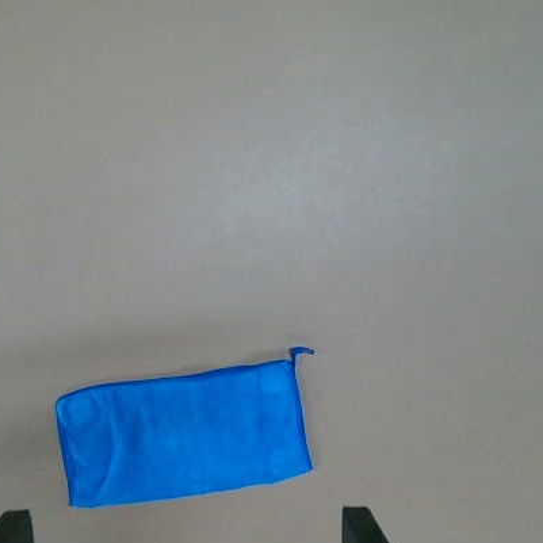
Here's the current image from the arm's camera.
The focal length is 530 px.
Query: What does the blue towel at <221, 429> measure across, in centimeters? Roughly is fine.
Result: About 15 centimeters across.
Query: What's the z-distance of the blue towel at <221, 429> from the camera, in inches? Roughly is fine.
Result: That's 25 inches.
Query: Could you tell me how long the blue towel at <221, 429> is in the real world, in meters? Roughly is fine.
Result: close to 0.29 meters
